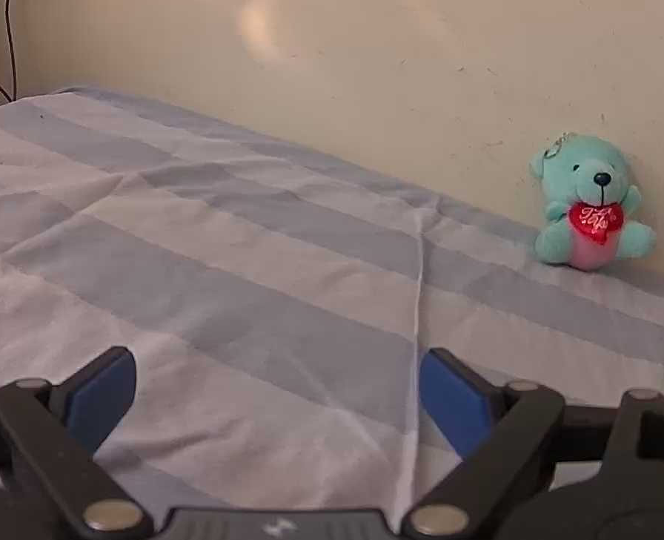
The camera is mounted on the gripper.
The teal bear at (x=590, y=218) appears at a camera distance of 372 mm.
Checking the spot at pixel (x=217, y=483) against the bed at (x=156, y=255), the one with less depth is the spot at pixel (x=217, y=483).
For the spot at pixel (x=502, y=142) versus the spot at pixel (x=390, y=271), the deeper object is the spot at pixel (x=502, y=142).
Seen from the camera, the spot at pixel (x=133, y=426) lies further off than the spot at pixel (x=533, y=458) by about 93 mm.
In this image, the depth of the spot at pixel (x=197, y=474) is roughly 164 mm.
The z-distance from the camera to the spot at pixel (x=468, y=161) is 454 mm.
